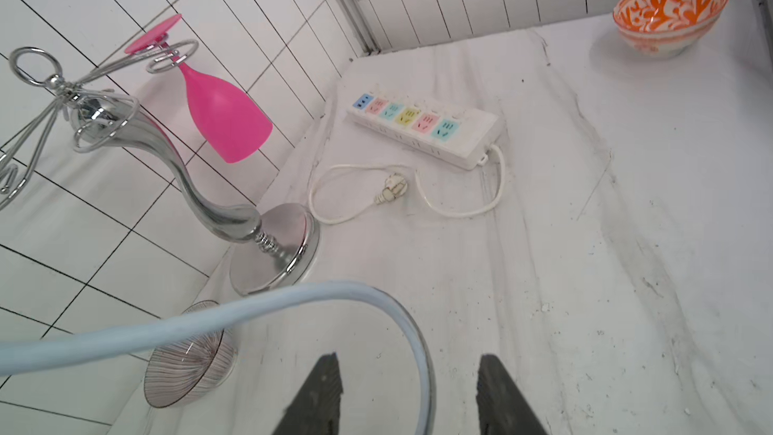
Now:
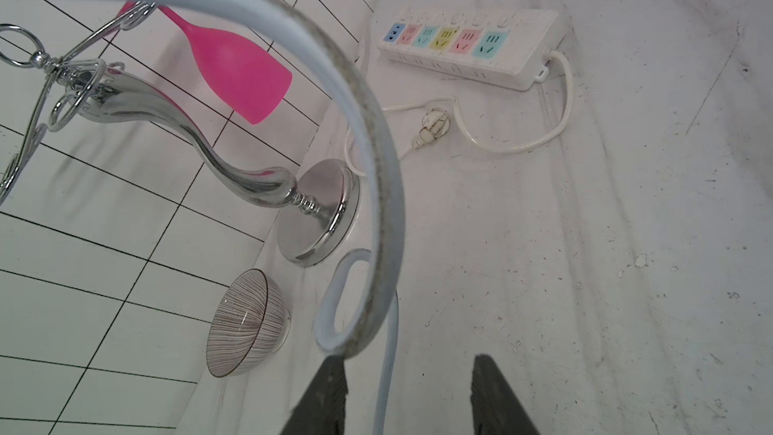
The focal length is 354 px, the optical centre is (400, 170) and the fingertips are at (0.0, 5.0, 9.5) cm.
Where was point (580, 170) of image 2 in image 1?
[507, 237]
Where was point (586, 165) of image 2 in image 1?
[511, 234]
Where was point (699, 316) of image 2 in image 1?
[580, 347]
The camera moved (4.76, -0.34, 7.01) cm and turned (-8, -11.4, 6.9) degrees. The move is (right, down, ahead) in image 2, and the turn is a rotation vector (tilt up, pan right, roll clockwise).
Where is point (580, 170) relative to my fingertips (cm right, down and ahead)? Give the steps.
Match in image 1: (507, 237)
Lens distortion: small, but non-square pixels can throw off triangulation
Depth ~ 29.2 cm
Right of the camera = (x - centre x) * depth / focal length = (580 - 400) * 29.2 / 354 = 14.8 cm
Down from the camera = (y - centre y) * depth / focal length = (170 - 170) * 29.2 / 354 = 0.0 cm
Offset = (right, down, depth) - fingertips = (14.8, 0.0, 29.2) - (0.0, 5.0, 9.5) = (14.8, -5.0, 19.7) cm
Would the fingertips close on that exact spot? no
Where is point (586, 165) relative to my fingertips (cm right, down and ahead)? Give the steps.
Match in image 1: (511, 234)
Lens distortion: small, but non-square pixels can throw off triangulation
Depth ~ 29.1 cm
Right of the camera = (x - centre x) * depth / focal length = (586 - 400) * 29.1 / 354 = 15.3 cm
Down from the camera = (y - centre y) * depth / focal length = (165 - 170) * 29.1 / 354 = -0.4 cm
Offset = (right, down, depth) - fingertips = (15.3, -0.4, 29.1) - (0.0, 5.0, 9.5) = (15.3, -5.4, 19.6) cm
Would the fingertips close on that exact spot? no
